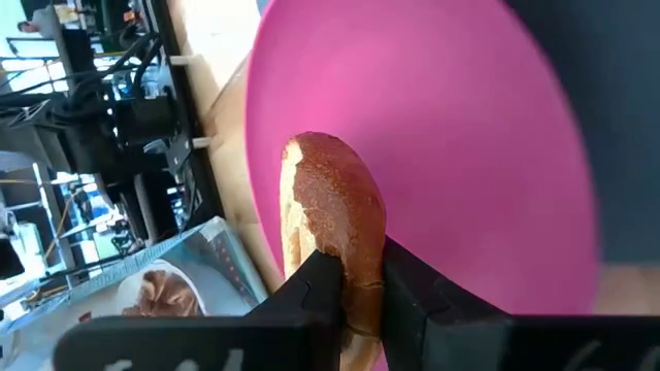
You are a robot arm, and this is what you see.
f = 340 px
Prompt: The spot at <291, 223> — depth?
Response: The spot at <291, 223> has a depth from the camera of 10.8 cm.

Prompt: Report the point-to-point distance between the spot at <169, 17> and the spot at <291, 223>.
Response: The 3D distance between the spot at <169, 17> and the spot at <291, 223> comes to 43.2 cm.

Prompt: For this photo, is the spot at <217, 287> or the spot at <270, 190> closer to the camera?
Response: Comparing the spot at <217, 287> with the spot at <270, 190>, the nearer to the camera is the spot at <270, 190>.

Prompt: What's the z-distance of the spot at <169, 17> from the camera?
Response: The spot at <169, 17> lies at roughly 42.2 cm from the camera.

